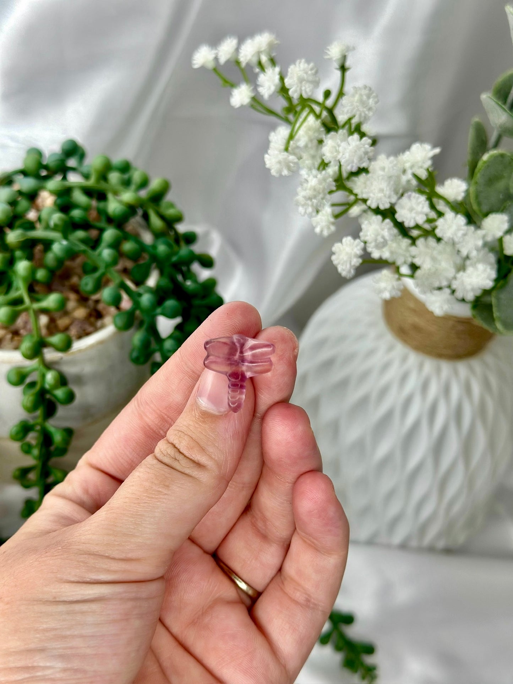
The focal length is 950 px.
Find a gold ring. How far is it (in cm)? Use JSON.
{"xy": [236, 579], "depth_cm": 28.5}
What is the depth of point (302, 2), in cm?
35.0
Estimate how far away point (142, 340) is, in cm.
28.6
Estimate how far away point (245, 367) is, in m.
0.243
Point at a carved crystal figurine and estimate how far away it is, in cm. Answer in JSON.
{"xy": [238, 363], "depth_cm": 24.1}
